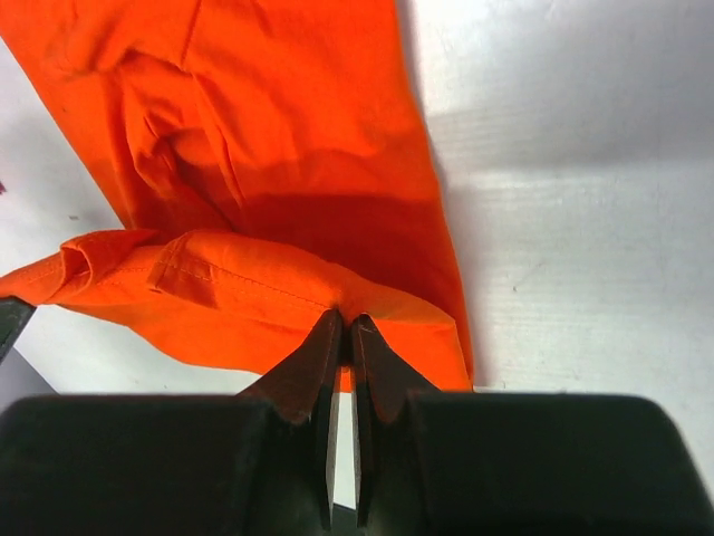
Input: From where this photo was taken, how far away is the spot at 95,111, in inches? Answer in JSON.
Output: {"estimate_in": 9.3}
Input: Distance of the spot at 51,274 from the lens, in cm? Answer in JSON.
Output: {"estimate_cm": 21.5}
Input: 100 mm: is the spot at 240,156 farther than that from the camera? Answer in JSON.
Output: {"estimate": true}
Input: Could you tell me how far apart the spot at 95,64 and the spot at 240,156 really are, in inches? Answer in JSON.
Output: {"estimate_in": 2.9}
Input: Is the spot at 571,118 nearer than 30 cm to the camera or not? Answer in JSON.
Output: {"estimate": true}
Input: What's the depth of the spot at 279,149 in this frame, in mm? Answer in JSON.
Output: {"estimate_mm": 199}
